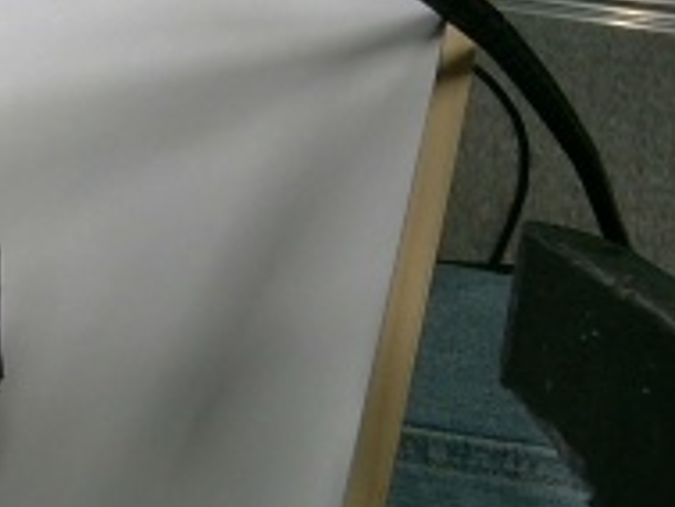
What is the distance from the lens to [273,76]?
7.75 inches

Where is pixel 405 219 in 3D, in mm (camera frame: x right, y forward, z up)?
(14, 170, 7)

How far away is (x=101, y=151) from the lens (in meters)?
0.176

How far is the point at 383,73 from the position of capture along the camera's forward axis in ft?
0.655

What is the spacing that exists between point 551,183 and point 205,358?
0.981 m

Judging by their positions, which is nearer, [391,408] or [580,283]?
[580,283]

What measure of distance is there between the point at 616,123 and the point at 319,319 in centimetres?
106.6

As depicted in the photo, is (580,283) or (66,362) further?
(66,362)

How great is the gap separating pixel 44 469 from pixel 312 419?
4.8 centimetres

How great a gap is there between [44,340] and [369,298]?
64 millimetres

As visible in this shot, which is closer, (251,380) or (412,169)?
(251,380)

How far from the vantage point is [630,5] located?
4.246 ft

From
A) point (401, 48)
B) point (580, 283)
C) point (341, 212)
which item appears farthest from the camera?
point (401, 48)

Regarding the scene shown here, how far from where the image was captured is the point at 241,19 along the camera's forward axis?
0.211m

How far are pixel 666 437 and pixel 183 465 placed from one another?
0.250 feet

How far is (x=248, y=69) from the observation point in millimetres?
198

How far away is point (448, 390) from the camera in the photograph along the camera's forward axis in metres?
0.256

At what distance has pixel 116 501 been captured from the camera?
12.7 centimetres

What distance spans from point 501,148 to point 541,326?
3.391 feet

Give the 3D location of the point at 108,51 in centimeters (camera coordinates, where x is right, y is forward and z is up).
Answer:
(-6.1, 20.0, 5.4)

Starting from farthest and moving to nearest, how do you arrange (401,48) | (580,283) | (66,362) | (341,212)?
(401,48) > (341,212) > (66,362) > (580,283)

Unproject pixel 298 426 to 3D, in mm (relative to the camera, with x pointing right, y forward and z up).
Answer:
(-7, 139, -30)

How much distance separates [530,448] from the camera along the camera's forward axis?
9.70 inches
